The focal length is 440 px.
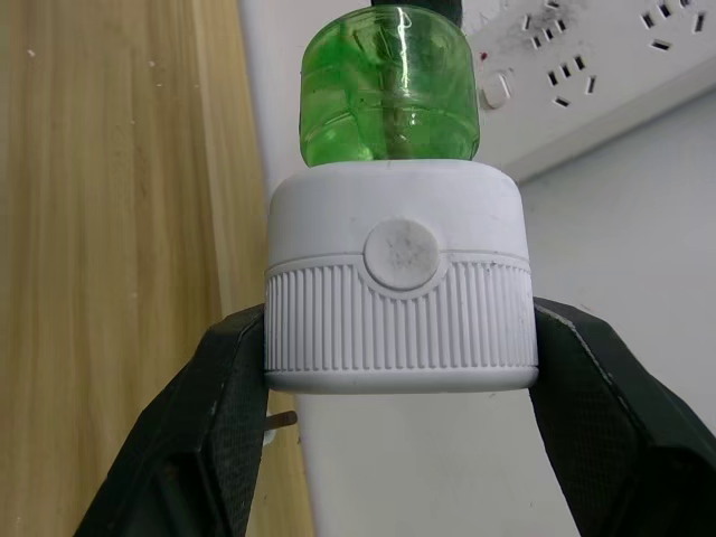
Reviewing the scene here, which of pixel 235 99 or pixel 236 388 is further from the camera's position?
pixel 235 99

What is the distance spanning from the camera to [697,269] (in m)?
0.186

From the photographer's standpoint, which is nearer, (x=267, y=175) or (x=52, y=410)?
(x=52, y=410)

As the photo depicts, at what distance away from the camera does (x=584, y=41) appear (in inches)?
7.76

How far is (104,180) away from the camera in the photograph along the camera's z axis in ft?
0.882

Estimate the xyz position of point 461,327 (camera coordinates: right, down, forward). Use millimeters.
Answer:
(18, 10, 76)

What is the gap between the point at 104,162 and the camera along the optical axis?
0.895 ft

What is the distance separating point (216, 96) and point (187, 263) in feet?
0.551

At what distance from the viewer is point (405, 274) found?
7.7cm

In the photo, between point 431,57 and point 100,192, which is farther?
point 100,192

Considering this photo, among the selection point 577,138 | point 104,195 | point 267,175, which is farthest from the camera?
point 267,175

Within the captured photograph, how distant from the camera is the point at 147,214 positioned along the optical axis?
0.937 feet

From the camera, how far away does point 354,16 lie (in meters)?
0.109

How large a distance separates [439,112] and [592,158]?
0.156 m

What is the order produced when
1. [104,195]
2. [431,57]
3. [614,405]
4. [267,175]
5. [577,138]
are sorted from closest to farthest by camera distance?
[614,405] → [431,57] → [577,138] → [104,195] → [267,175]

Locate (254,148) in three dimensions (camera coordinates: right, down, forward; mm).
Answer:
(-94, -110, 392)

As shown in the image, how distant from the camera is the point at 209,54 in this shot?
15.39 inches

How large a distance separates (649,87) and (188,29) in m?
0.365

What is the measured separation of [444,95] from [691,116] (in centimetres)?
16.4

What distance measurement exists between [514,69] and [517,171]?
51mm

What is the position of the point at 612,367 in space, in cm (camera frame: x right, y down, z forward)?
(4.0, 1.5, 6.7)

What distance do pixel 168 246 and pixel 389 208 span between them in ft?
0.820

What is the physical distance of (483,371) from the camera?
75 mm
